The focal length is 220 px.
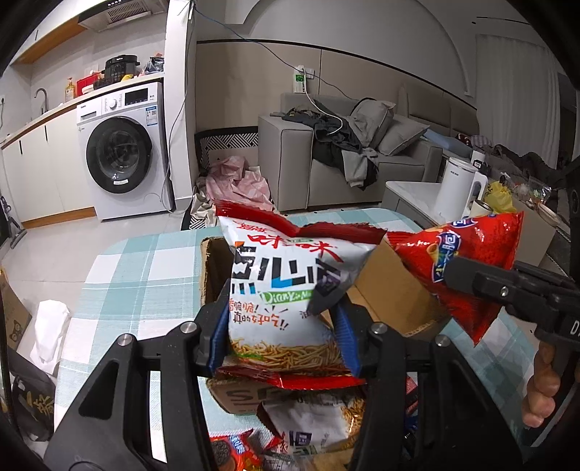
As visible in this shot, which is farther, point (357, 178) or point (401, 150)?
point (401, 150)

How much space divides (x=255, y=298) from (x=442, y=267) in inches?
4.46

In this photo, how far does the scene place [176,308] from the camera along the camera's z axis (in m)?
0.308

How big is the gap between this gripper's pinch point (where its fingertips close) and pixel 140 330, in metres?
0.282

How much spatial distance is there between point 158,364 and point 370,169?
157.7 centimetres

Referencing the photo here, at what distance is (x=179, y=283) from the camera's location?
1.156 ft

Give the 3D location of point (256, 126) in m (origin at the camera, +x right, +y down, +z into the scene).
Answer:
(-0.265, -0.967, 2.002)

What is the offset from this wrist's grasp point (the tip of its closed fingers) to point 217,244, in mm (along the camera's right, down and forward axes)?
(-79, -14, 127)

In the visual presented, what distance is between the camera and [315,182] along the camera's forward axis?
4.598ft

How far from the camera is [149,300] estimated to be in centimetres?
31.3

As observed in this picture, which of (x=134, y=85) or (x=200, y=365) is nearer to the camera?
(x=200, y=365)

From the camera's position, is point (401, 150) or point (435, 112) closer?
point (401, 150)

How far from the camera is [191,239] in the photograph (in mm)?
465

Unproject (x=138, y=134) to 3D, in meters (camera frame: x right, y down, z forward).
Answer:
(-1.002, -0.633, 1.210)

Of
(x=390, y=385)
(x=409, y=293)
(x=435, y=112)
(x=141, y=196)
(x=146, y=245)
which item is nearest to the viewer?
(x=390, y=385)

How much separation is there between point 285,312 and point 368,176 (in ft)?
4.952

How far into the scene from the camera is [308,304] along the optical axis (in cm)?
9.4

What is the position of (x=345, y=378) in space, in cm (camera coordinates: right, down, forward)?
(3.3, 8.3, 9.8)

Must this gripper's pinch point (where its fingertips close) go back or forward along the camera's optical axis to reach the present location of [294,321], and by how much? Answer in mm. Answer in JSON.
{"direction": "back", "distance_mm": 37}

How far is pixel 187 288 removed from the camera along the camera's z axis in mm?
345

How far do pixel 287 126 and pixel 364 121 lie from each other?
749 millimetres

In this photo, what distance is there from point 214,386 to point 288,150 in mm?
1272

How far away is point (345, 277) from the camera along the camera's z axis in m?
0.100

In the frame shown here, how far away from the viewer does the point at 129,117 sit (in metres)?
1.153

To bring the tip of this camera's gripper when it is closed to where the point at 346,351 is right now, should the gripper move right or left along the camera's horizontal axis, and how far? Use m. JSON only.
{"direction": "right", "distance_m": 0.026}

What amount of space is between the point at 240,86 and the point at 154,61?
89.0 cm

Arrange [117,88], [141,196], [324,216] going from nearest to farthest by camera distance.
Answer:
[324,216] → [117,88] → [141,196]
